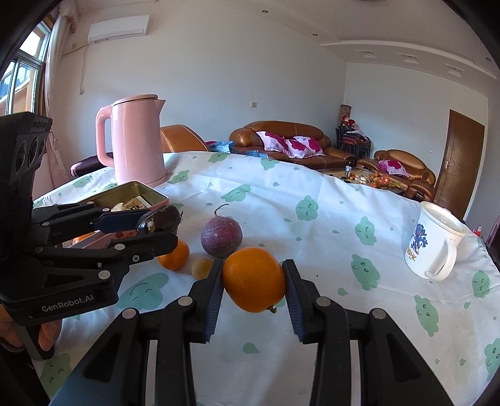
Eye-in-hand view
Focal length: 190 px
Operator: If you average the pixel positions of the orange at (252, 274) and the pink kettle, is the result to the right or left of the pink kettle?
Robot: Right.
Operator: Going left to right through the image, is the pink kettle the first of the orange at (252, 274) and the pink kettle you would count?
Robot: Yes.
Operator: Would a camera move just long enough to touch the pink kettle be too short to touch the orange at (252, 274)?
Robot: No.
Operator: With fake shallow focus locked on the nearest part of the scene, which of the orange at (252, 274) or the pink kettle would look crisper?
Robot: The orange.
